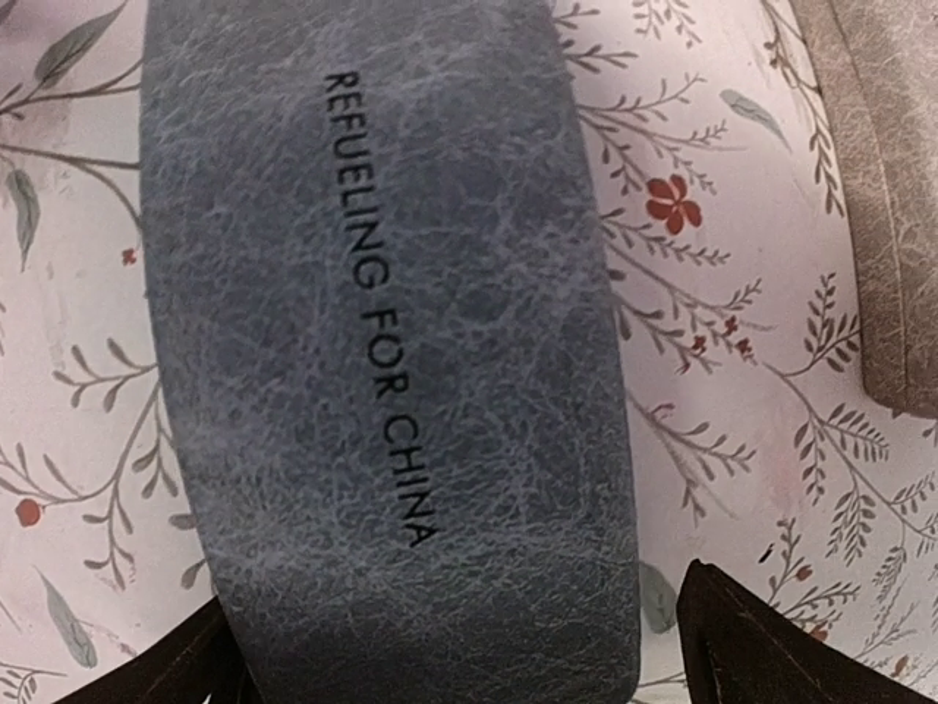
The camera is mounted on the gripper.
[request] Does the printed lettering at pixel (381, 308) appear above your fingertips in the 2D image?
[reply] Yes
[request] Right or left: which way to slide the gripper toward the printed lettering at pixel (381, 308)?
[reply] Left
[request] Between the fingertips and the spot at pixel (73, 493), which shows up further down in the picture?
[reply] The fingertips
